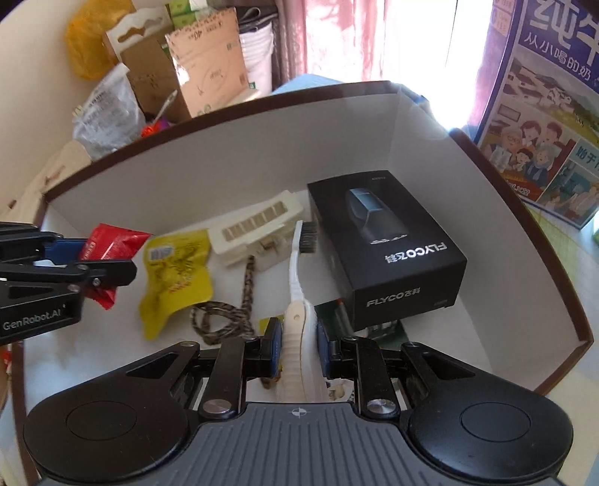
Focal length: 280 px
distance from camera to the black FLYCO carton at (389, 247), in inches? 6.6 in from the camera.
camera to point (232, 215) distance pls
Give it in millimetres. Its depth is about 274 mm.
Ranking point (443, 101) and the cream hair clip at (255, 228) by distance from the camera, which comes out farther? My answer is point (443, 101).
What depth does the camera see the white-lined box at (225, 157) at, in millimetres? Roughly 217 mm.
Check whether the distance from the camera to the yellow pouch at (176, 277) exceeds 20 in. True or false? False.
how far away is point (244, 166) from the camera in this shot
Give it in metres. Close to 0.231 m.
